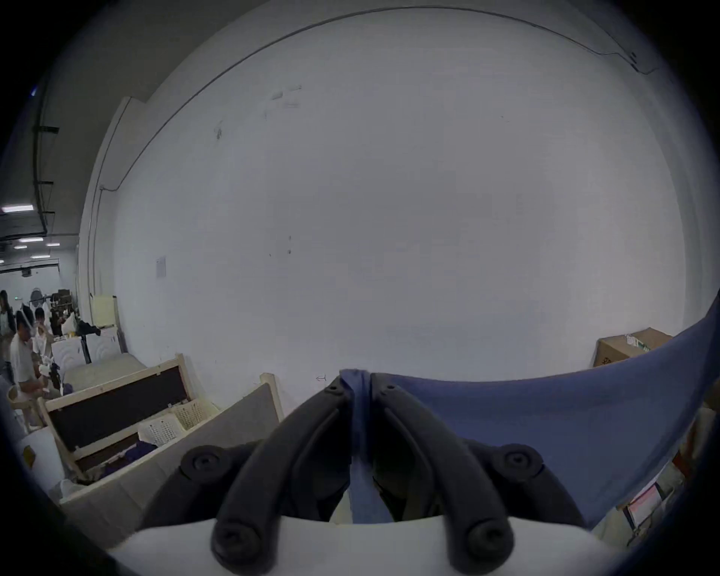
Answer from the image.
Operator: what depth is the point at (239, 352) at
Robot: 968 millimeters.
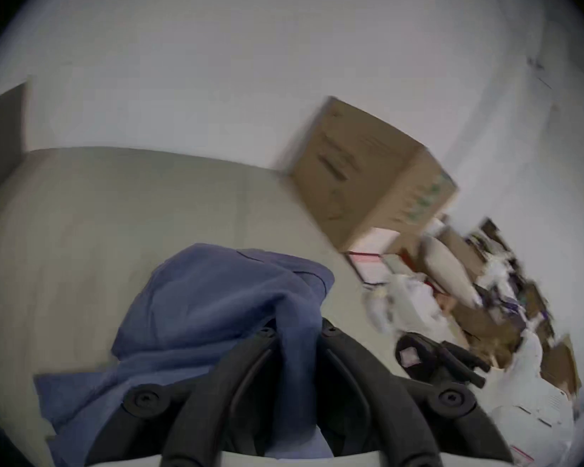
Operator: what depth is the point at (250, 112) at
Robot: 795 millimeters.
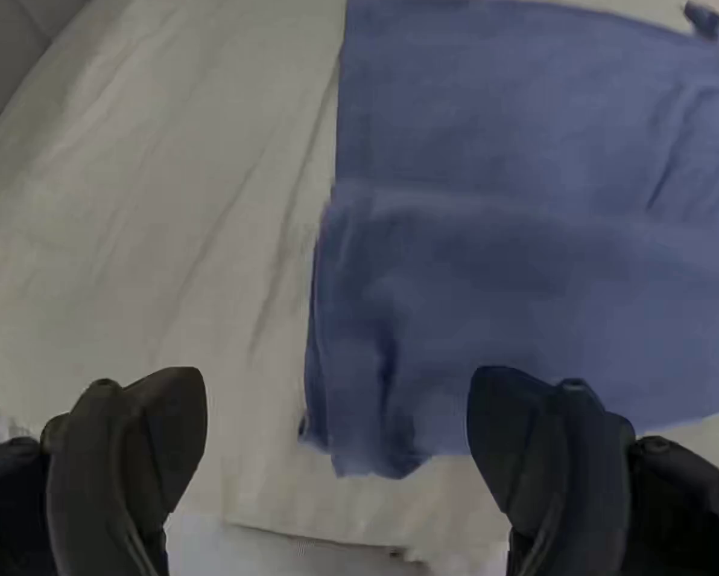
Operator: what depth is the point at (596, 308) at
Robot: 151 millimeters.
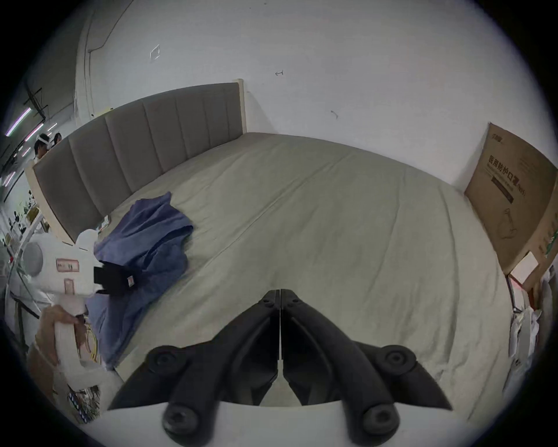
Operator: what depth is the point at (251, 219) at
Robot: 361 millimeters.
